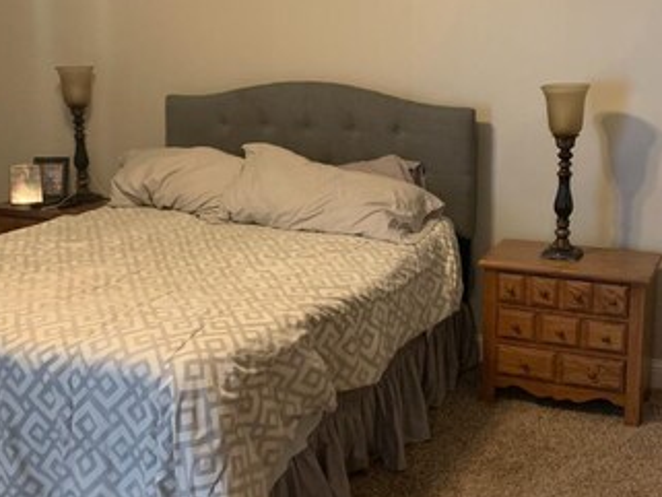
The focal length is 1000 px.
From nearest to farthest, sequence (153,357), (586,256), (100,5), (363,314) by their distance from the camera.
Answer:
(153,357) < (363,314) < (586,256) < (100,5)

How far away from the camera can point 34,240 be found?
3494 mm

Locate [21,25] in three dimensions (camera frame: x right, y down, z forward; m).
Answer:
(-1.46, -1.05, 4.72)

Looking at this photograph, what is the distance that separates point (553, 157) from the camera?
3.78 metres

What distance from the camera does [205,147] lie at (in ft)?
13.7

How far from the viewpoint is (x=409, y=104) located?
3897 mm

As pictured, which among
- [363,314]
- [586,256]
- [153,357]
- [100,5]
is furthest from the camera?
[100,5]

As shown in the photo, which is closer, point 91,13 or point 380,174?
point 380,174

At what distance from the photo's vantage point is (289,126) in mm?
4136

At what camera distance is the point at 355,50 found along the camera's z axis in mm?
4052

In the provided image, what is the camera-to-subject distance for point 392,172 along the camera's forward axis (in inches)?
149

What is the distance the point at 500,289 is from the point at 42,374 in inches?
66.8

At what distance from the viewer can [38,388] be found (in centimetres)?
249

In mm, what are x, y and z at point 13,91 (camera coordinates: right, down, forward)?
(-1522, -755, 4826)

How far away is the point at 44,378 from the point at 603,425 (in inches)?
75.9

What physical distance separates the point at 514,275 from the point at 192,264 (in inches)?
44.7

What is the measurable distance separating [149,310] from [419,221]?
4.05 ft

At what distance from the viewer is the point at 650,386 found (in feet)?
12.4

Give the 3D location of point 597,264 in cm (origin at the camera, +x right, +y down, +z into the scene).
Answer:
(93, 6, 346)

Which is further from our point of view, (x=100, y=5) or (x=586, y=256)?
(x=100, y=5)

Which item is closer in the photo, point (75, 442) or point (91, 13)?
point (75, 442)

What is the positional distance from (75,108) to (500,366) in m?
2.19

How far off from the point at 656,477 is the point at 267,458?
1319 mm
